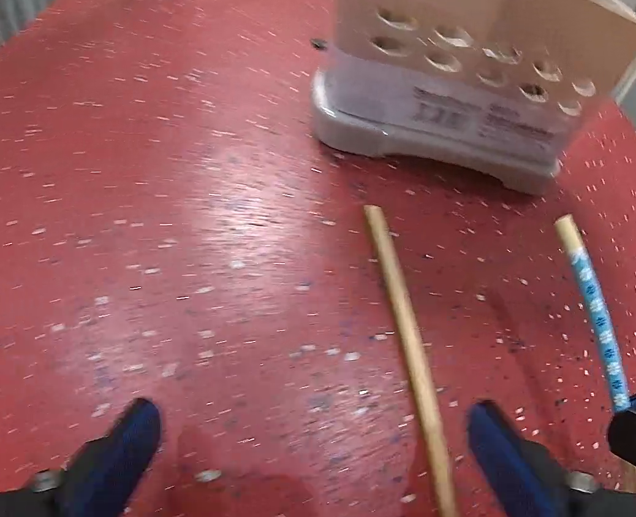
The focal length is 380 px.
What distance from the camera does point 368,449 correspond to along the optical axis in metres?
0.120

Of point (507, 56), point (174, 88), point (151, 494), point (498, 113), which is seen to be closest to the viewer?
point (151, 494)

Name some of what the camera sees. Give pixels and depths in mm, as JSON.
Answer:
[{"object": "red table", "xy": [125, 242], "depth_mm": 154}, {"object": "beige utensil holder", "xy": [481, 52], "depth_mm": 135}, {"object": "plain wooden chopstick", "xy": [416, 365], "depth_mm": 133}]

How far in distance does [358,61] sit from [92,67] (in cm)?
22.2

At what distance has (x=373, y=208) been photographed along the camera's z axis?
17.3 centimetres

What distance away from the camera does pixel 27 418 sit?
4.22 inches

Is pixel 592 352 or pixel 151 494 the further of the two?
pixel 592 352

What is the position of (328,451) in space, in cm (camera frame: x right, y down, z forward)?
(0.4, 6.6, 11.9)

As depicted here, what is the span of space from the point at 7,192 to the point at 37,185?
0.081ft

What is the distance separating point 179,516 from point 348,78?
19.5cm

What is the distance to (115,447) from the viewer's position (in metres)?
0.077

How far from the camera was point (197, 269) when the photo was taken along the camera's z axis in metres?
0.151

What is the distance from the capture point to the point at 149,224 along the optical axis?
0.527 feet

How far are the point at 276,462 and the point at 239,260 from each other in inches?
3.20

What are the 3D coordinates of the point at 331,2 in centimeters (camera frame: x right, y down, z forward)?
(1.5, -27.0, 33.1)

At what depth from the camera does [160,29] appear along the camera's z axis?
10.69 inches

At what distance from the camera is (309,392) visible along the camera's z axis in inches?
5.11

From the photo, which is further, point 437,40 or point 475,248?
point 475,248
